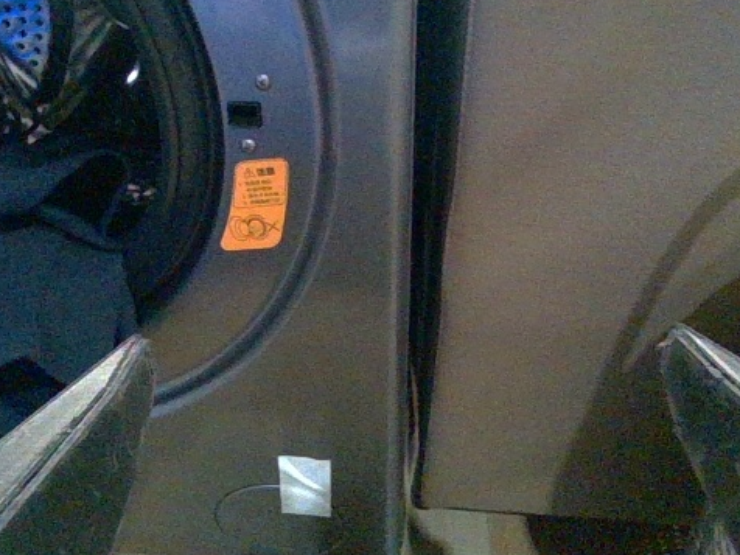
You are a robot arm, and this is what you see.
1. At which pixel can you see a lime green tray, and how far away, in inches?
Lime green tray not found.
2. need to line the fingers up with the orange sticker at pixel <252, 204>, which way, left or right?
left
